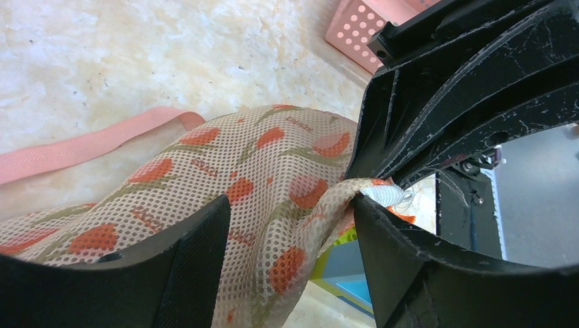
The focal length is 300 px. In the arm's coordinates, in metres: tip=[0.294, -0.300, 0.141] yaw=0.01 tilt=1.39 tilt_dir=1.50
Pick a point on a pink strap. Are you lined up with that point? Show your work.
Pink strap: at (26, 162)
Going straight down, the gripper lands at: (291, 204)
Error right in the image: about -0.154 m
Error up in the image: about 0.045 m
Image right, in the arm's axes = (cos(yaw), sin(yaw)) = (cos(0.01), sin(0.01)) = (1.000, 0.010)
Image up, in the arm's axes = (-sin(yaw), cos(yaw)) = (-0.010, 1.000)
Move = error right * image right + error up * image up = -0.154 * (1.000, 0.010) + 0.045 * (-0.010, 1.000) = (-0.154, 0.043) m
Target = tip + move = (0.294, -0.300) + (-0.154, 0.043) = (0.140, -0.257) m
Distance to move = sqrt((-0.154)^2 + 0.043^2) = 0.160 m
Lined up (within 0.02 m)? 0.160 >= 0.02, so no
